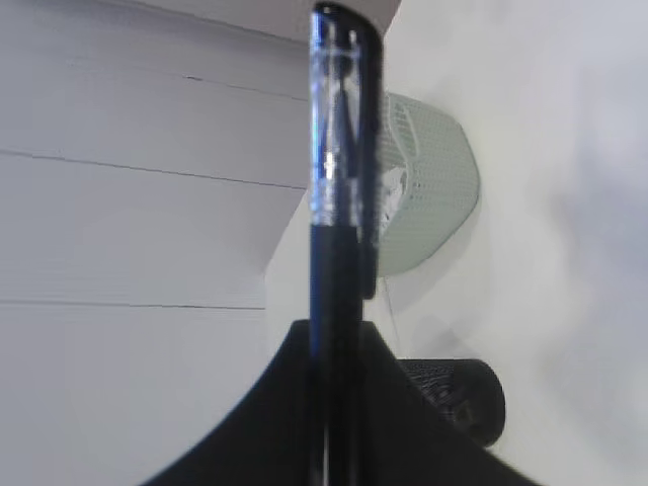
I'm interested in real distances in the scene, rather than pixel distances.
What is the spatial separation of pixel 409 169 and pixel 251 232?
2.938 feet

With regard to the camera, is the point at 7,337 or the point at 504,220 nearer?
the point at 504,220

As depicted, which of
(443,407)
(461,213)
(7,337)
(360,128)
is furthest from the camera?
(7,337)

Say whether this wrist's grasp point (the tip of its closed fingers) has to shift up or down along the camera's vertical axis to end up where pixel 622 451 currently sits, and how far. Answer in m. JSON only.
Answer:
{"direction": "down", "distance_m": 0.119}

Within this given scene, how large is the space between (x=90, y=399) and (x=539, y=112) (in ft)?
3.130

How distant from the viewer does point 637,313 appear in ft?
1.095

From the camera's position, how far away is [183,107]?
1450mm

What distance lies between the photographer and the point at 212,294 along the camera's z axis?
1.180 m

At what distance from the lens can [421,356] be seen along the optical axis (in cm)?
57.5

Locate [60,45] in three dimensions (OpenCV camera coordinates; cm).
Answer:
(-74.5, -51.1, 141.8)

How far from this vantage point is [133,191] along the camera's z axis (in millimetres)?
1247

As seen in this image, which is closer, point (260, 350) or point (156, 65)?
point (260, 350)

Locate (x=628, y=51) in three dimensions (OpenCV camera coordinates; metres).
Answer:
(0.215, -0.124, 0.356)

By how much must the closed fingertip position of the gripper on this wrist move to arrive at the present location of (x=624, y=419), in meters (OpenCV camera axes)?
(0.199, 0.098, 0.216)

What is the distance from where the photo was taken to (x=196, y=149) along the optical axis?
138.7 centimetres

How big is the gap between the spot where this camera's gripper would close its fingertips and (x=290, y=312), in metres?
0.924

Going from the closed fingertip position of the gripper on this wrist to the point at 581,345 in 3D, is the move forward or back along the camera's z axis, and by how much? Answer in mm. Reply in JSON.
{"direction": "forward", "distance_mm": 253}

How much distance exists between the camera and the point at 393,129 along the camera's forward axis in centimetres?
47.6

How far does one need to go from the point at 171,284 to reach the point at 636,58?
1.022 metres

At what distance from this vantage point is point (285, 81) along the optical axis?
5.467 feet

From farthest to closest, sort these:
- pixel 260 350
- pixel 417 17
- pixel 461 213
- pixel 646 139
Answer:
pixel 260 350 > pixel 417 17 > pixel 461 213 > pixel 646 139

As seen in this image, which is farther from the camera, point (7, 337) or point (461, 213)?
point (7, 337)

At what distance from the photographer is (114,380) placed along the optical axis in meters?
1.017

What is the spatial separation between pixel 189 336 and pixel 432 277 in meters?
0.715

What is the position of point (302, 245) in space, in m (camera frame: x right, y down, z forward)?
(-0.044, 0.039, 1.000)

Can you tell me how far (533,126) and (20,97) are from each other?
4.270 feet

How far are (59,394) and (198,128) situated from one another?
77.4 centimetres
